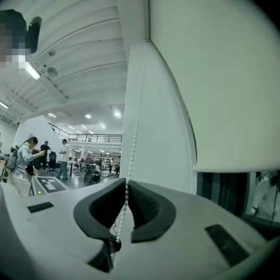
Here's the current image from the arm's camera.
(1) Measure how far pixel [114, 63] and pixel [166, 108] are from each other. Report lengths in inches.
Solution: 55.9 in
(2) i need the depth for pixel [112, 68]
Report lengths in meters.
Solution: 1.080 m
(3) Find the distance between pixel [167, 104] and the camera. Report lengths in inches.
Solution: 11.8 in
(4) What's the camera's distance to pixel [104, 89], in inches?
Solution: 59.3 in
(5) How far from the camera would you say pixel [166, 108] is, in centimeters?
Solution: 29.3 cm
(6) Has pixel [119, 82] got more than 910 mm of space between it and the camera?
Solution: yes
